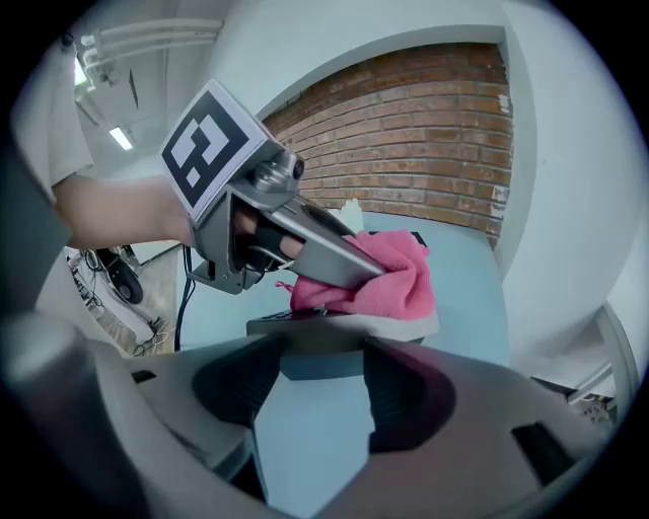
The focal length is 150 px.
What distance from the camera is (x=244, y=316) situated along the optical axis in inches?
10.10

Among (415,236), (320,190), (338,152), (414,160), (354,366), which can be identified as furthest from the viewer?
(320,190)

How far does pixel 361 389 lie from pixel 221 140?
0.830 ft

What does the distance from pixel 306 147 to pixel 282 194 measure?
845mm

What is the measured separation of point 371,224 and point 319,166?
465 millimetres

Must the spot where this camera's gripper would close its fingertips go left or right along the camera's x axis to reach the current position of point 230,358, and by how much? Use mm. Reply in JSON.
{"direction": "left", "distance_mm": 24}

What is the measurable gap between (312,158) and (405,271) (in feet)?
2.83

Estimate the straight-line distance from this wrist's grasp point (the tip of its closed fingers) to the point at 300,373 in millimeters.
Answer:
73

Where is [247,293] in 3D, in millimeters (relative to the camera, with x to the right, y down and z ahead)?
(-169, 80, 312)

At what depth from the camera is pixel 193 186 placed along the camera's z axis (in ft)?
0.26

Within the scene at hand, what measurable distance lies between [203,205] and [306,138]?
883 mm

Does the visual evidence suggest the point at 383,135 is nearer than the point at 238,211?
No

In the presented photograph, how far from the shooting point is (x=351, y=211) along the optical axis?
0.45 m

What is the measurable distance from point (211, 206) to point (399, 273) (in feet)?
0.48

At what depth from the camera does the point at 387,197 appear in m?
0.61

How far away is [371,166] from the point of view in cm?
58.4

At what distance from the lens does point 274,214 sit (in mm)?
98

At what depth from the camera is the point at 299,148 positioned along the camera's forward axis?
779 millimetres

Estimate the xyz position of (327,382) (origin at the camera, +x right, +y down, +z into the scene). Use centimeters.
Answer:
(0.3, 14.6, 14.9)

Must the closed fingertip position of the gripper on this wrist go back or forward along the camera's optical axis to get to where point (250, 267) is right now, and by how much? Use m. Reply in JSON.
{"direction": "forward", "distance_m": 0.022}

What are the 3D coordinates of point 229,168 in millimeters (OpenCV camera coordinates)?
(-57, -54, 76)

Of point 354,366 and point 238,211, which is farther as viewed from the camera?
point 354,366

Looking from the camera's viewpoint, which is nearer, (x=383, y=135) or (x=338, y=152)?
(x=383, y=135)

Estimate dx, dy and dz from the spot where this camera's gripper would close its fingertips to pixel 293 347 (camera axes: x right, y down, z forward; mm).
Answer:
(-16, 13, -5)

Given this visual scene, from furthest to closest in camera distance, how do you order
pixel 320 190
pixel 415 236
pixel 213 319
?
pixel 320 190 > pixel 415 236 > pixel 213 319

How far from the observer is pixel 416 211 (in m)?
0.55

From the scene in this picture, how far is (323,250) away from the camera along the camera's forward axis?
107mm
